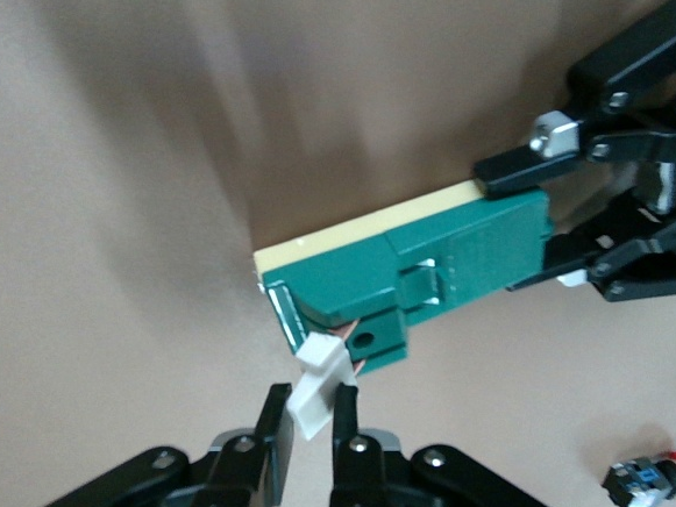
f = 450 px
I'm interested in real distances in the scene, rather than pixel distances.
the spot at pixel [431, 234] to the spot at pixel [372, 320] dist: 4 cm
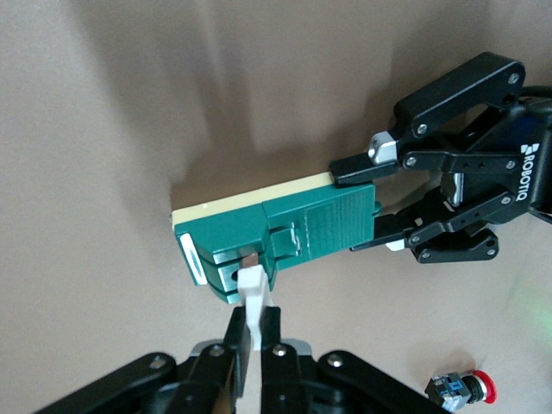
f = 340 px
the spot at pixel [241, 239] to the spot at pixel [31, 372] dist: 20 cm
